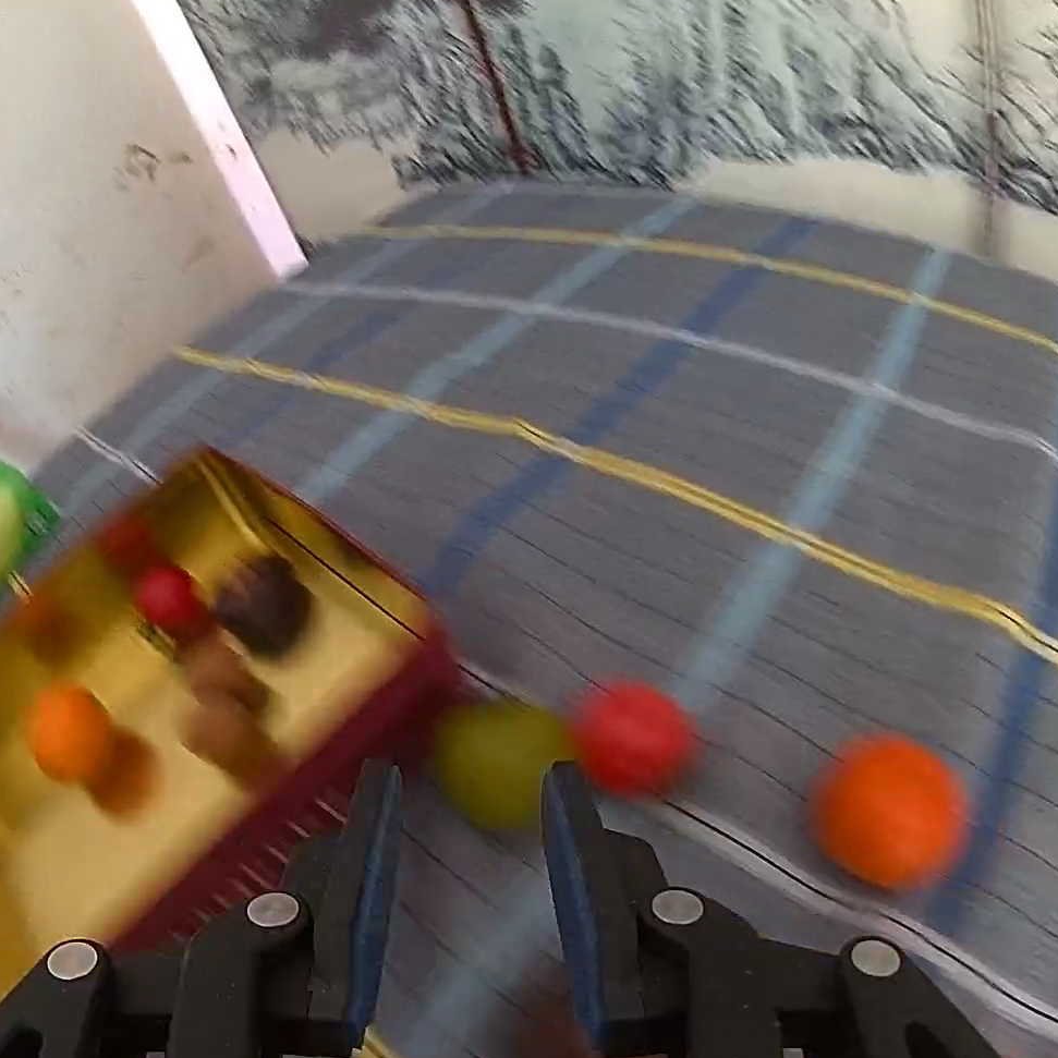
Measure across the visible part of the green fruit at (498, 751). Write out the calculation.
True size ≈ 3.6 cm
Endpoints: (464, 817), (525, 701)
Size in pixels = √((525 − 464)² + (817 − 701)²) = 131 px
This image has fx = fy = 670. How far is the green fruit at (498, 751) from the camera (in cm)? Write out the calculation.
Depth = focal length × true size ÷ size in pixels = 670 × 3.6 ÷ 131 = 18.4 cm
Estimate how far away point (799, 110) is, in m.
0.404
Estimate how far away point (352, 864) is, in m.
0.088
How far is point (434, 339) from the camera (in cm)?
38.4
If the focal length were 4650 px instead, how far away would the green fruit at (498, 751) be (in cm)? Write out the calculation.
Depth = focal length × true size ÷ size in pixels = 4650 × 3.6 ÷ 131 = 127.8 cm
